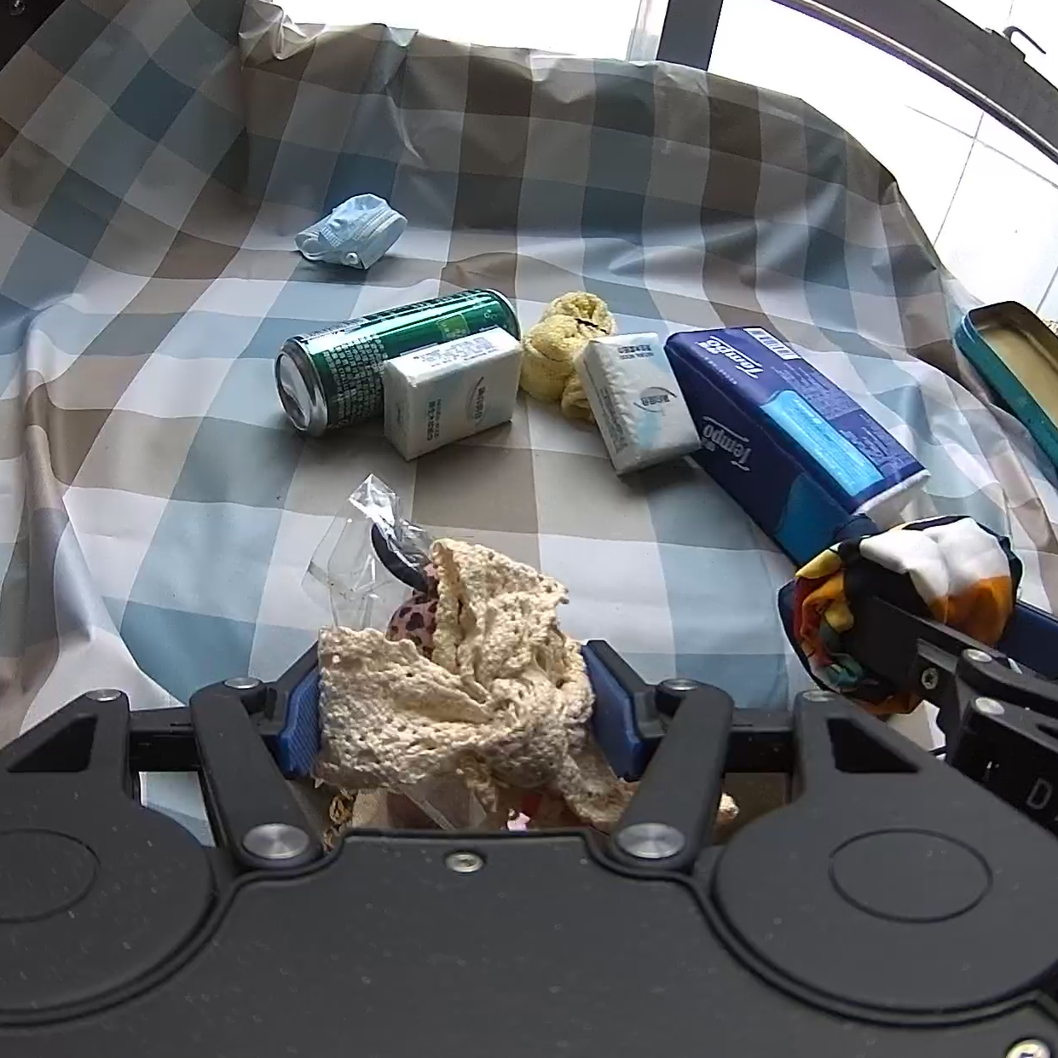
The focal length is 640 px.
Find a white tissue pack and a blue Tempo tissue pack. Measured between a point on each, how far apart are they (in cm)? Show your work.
White tissue pack: pixel (638, 405), depth ≈ 34.1 cm
Blue Tempo tissue pack: pixel (799, 455), depth ≈ 30.3 cm
Gap in the image plane ≈ 8.6 cm
Depth gap = 34.1 − 30.3 = 3.8 cm
Straight-line distance = √(gap in the image plane² + depth gap²) = √(8.6² + 3.8²) = 9.4 cm
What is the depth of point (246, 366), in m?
0.385
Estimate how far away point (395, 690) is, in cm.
12.1
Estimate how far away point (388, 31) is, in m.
0.496
